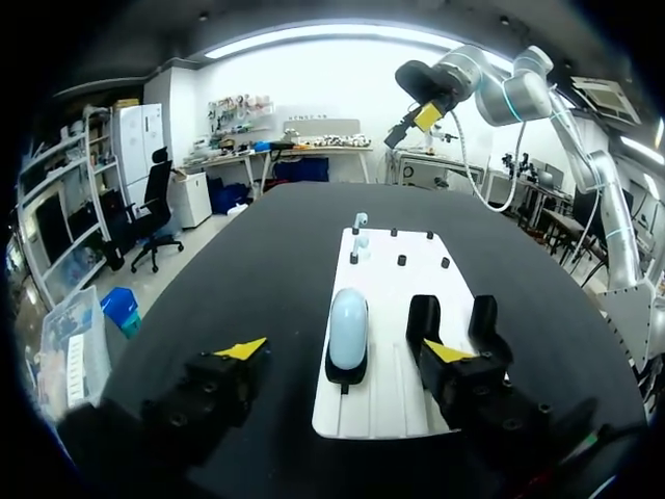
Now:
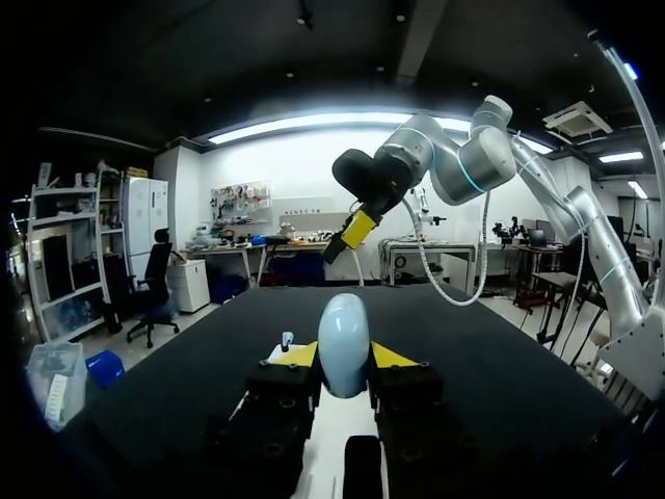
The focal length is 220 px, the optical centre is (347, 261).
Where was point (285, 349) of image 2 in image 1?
[355, 232]
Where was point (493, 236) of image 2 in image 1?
[501, 165]
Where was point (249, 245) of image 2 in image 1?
[252, 152]
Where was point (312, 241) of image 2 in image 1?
[318, 145]
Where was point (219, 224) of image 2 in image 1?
[218, 135]
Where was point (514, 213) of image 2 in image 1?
[527, 150]
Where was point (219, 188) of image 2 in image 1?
[217, 100]
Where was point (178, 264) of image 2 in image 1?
[178, 181]
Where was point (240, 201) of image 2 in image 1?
[241, 110]
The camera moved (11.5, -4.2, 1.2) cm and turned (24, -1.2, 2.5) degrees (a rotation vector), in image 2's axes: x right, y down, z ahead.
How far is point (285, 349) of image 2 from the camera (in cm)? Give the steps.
Same point in image 1: (355, 232)
Lens distortion: too large to triangulate
Estimated depth ≈ 30.9 cm
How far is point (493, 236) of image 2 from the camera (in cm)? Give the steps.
Same point in image 1: (501, 165)
Lens distortion: too large to triangulate
Estimated depth ≈ 283.7 cm
